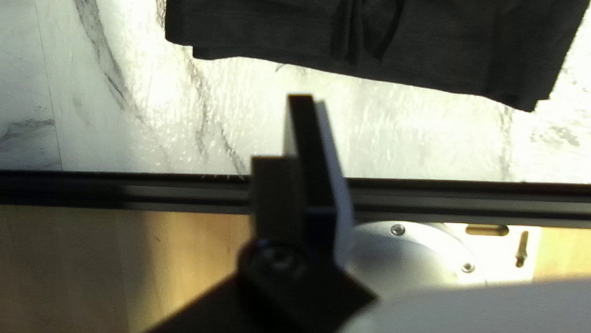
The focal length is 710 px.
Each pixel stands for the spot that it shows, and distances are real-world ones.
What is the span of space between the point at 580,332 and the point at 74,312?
53.4 centimetres

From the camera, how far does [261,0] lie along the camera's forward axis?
1.364ft

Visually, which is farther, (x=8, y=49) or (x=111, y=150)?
(x=111, y=150)

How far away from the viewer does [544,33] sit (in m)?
0.417

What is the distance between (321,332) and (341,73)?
0.356 meters

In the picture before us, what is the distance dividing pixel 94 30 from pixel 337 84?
156 millimetres

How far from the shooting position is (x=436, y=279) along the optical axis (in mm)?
469

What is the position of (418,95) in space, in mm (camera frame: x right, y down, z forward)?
(75, -44, 455)

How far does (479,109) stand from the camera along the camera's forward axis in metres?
0.457

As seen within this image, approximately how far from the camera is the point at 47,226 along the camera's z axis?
20.63 inches

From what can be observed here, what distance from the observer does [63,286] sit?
55.2 centimetres

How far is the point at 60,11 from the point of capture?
43.6cm

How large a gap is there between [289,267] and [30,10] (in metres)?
0.386

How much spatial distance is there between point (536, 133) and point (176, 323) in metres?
0.400

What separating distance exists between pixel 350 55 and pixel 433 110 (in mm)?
68

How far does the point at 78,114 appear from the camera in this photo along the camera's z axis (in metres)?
0.470

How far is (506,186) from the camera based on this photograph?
483 millimetres

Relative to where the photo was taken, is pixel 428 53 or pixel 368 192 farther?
pixel 368 192

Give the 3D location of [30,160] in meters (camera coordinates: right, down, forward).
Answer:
(-0.184, -0.004, 0.489)

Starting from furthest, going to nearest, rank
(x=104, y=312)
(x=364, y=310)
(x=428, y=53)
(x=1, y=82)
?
(x=104, y=312) > (x=1, y=82) > (x=428, y=53) > (x=364, y=310)

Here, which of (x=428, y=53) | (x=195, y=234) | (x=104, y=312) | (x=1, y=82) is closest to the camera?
(x=428, y=53)

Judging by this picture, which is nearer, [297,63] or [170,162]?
[297,63]

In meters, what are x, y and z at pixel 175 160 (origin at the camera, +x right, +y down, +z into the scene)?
(-0.081, -0.004, 0.484)
